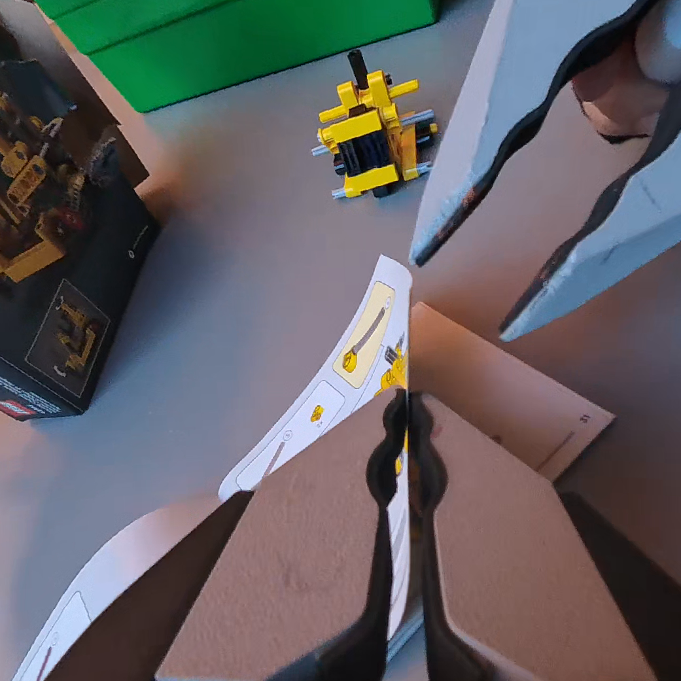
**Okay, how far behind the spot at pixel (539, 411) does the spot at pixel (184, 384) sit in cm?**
9.3

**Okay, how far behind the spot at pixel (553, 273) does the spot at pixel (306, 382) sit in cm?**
11.2

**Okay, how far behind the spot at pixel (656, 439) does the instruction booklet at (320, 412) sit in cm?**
5.0

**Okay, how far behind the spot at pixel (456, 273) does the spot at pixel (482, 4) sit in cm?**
14.6

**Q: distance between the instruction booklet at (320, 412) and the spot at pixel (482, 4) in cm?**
32.4

